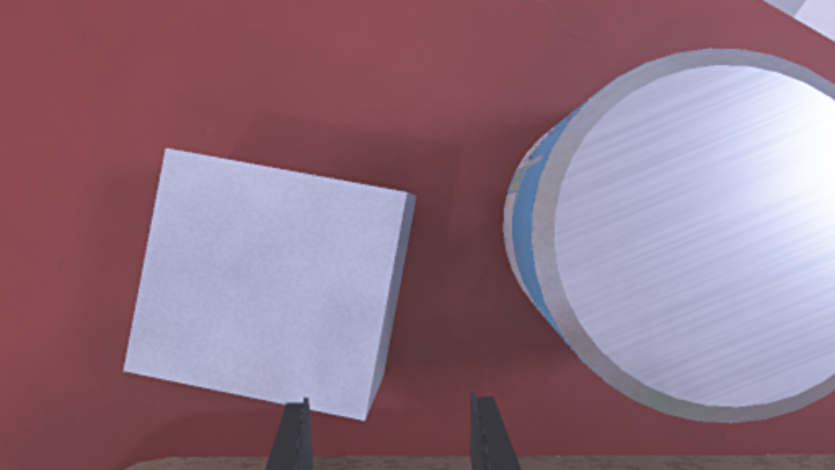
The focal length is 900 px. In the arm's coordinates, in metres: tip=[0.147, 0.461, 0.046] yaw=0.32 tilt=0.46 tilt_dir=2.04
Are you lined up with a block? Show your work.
Block: at (269, 283)
Where the gripper would land: (421, 319)
Error right in the picture ≈ -0.036 m
Error up in the picture ≈ 0.018 m
Picture right, in the arm's axes = (cos(yaw), sin(yaw)) = (cos(0.32), sin(0.32)) = (0.949, 0.315)
Picture up, in the arm's axes = (-sin(yaw), cos(yaw)) = (-0.315, 0.949)
Move = error right × picture right + error up × picture up = -0.036 × (0.949, 0.315) + 0.018 × (-0.315, 0.949) = (-0.040, 0.006) m
Target = tip + move = (0.147, 0.461) + (-0.040, 0.006) = (0.107, 0.467) m
Length of the move = √((-0.040)² + 0.006²) = 0.040 m
Lined up (within 0.02 m)? 0.040 ≥ 0.02, so no
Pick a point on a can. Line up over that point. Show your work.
Can: at (715, 234)
Where the gripper would land: (421, 319)
Error right in the picture ≈ 0.061 m
Error up in the picture ≈ 0.029 m
Picture right, in the arm's axes = (cos(yaw), sin(yaw)) = (cos(0.32), sin(0.32)) = (0.949, 0.315)
Picture up, in the arm's axes = (-sin(yaw), cos(yaw)) = (-0.315, 0.949)
Move = error right × picture right + error up × picture up = 0.061 × (0.949, 0.315) + 0.029 × (-0.315, 0.949) = (0.049, 0.047) m
Target = tip + move = (0.147, 0.461) + (0.049, 0.047) = (0.196, 0.508) m
Length of the move = √(0.049² + 0.047²) = 0.068 m
Lined up before the move (within 0.02 m)? 0.068 ≥ 0.02, so no
